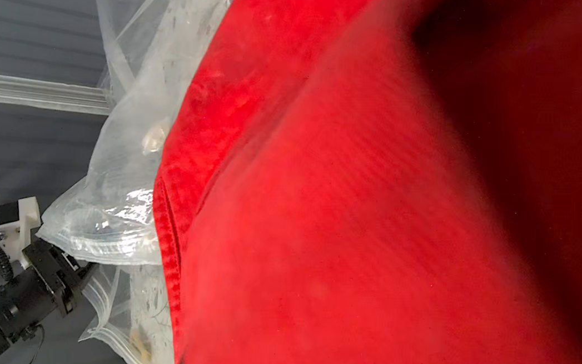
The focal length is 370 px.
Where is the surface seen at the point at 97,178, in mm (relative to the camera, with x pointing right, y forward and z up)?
(-181, 326, 4)

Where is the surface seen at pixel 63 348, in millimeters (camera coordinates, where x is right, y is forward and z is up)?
(-456, 721, -306)

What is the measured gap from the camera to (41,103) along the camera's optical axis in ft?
2.656

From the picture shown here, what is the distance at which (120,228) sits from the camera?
310 millimetres

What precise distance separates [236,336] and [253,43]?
15.1 centimetres

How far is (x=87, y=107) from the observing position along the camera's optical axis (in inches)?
34.12

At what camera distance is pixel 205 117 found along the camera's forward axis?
221 millimetres

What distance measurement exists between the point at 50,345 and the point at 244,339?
0.829 m

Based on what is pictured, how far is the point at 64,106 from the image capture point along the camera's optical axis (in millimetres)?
839

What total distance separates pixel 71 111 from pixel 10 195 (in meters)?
0.238

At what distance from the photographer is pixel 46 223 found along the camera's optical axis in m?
0.350

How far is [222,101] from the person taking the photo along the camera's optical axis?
0.698ft

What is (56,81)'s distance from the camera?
81.9 cm

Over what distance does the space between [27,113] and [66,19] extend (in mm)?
281

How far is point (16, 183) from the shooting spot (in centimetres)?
74.8

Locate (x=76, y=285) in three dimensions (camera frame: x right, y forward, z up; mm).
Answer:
(-245, 408, -109)
